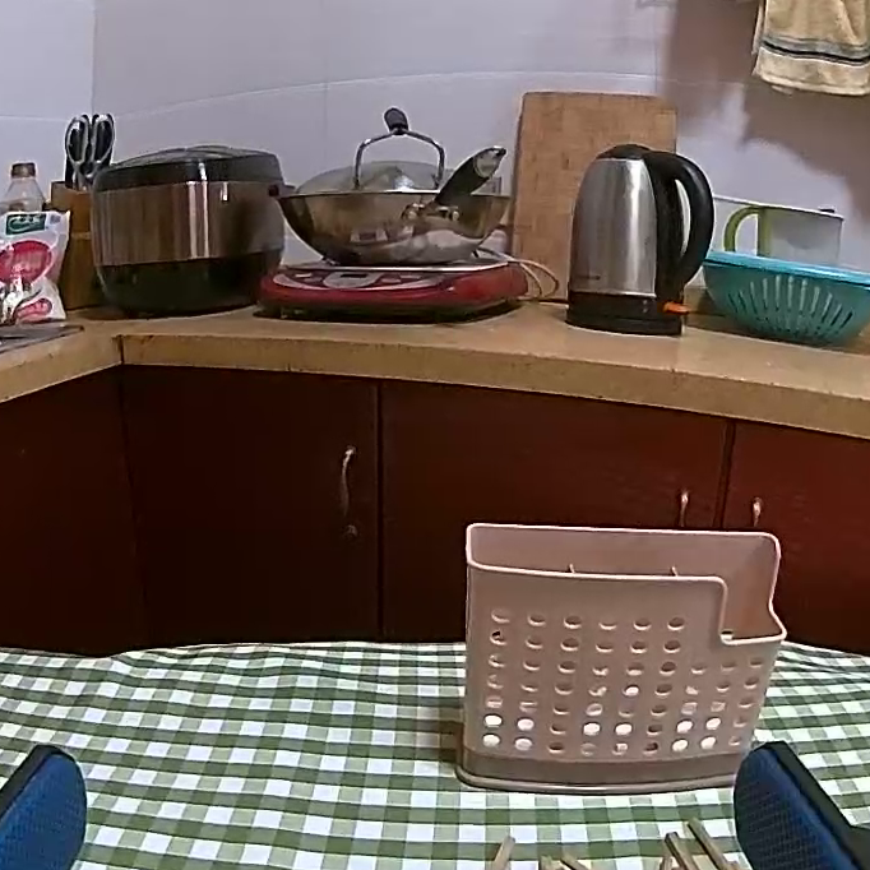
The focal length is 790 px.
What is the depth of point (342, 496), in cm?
89.1
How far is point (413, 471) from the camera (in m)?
0.84
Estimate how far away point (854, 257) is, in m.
1.06
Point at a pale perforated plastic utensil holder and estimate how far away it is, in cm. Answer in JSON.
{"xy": [620, 652], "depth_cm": 40.8}
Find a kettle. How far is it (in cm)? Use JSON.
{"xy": [635, 254], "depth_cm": 86.8}
